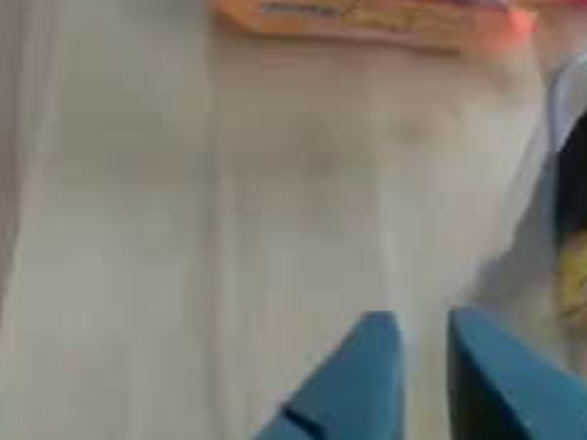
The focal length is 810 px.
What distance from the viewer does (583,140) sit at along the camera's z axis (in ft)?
0.77

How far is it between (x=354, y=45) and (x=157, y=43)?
0.292 feet

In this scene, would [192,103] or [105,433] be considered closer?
[105,433]

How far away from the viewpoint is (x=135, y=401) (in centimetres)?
26.7

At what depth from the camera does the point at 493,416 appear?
7.8cm

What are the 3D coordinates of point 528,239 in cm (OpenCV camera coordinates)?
(8.2, 0.7, 27.4)

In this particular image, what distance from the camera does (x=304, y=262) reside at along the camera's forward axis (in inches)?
12.03

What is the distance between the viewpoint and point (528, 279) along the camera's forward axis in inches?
11.16

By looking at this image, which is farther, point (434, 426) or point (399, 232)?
point (399, 232)

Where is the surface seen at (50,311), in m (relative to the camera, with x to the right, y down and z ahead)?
(-0.081, 0.031, 0.280)

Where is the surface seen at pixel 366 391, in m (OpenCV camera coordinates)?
(0.007, 0.016, 0.077)

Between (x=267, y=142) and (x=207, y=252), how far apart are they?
5.8 centimetres

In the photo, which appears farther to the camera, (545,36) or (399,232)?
(545,36)

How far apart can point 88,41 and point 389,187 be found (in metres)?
0.14

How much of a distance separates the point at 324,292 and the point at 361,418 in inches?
9.00

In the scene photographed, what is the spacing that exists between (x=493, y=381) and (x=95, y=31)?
30.8cm

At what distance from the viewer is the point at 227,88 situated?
0.35m

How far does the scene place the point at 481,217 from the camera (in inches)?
12.98

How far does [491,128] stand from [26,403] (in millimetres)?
222

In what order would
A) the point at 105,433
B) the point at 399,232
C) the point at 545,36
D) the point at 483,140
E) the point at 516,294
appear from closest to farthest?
the point at 105,433 < the point at 516,294 < the point at 399,232 < the point at 483,140 < the point at 545,36

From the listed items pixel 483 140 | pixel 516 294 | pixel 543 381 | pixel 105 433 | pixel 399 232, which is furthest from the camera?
pixel 483 140

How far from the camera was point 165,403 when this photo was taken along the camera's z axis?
0.27m

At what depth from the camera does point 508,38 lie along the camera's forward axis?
36.8cm
